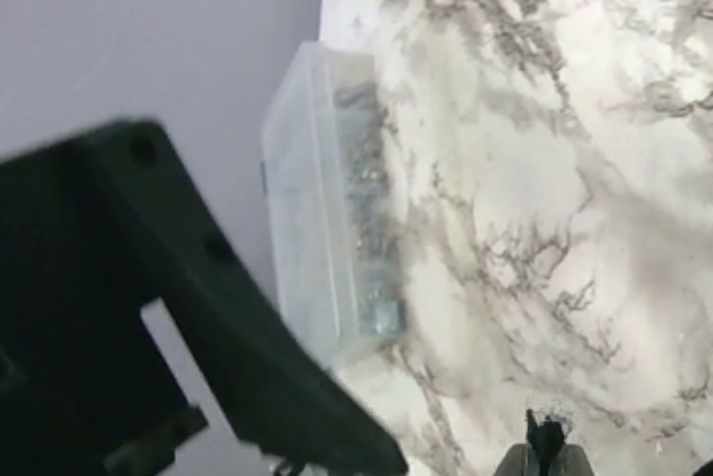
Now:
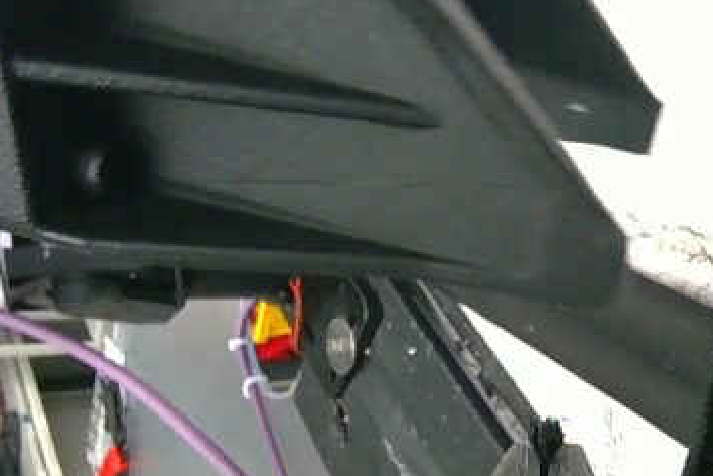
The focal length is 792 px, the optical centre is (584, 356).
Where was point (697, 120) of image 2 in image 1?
out of view
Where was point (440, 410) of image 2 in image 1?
out of view
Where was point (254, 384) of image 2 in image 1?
out of view
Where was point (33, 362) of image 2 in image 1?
out of view
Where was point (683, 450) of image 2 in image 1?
out of view
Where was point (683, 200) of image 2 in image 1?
out of view
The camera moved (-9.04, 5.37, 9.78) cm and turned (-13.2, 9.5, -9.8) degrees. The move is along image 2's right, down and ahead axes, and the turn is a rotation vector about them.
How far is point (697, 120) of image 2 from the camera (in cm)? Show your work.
Match in image 1: out of view, so can't triangulate
Depth ≈ 24.7 cm
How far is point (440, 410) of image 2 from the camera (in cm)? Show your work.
Match in image 1: out of view, so can't triangulate
Depth ≈ 36.5 cm
